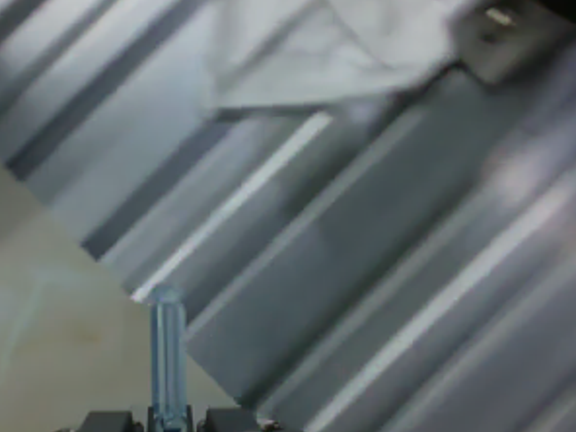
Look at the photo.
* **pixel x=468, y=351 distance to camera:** 33 cm
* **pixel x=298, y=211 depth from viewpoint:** 32 cm
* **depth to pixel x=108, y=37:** 30 cm
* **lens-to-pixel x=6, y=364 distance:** 30 cm
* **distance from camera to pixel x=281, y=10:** 31 cm
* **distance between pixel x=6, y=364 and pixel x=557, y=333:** 20 cm
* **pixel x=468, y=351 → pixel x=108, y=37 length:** 17 cm
